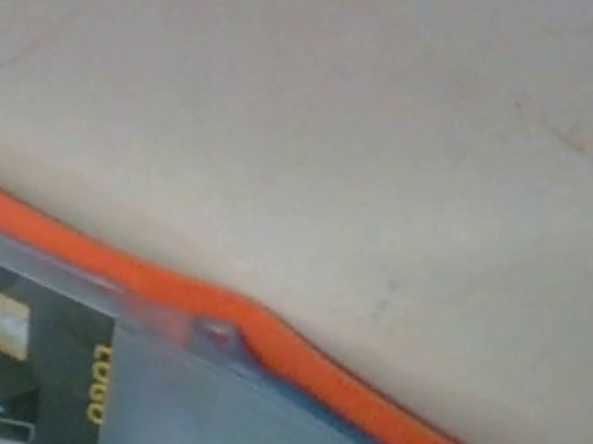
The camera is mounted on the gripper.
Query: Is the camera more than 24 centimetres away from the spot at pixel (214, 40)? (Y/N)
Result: N
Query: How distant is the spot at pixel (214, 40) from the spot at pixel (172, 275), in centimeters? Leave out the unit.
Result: 3.7
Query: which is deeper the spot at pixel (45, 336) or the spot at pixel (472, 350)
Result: spot at pixel (45, 336)
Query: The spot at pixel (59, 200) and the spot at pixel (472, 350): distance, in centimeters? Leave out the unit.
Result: 7.9
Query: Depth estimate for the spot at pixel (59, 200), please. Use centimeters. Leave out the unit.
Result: 14.6
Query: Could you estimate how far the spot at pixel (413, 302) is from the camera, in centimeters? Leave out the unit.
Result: 10.9
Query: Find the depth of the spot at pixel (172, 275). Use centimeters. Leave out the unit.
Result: 13.1
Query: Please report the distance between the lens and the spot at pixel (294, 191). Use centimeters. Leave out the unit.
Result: 11.7
